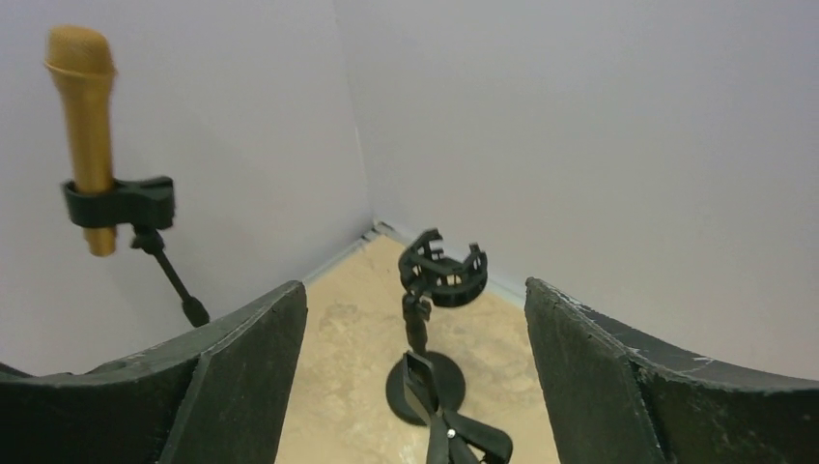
Need to know: does aligning with the microphone seen at <77, 53> require a leftward move of the jaws? Return a boolean.
=> true
Tell me the along-axis distance from the gripper's tips to the microphone seen at <77, 53>. Answer in mm.
=> 267
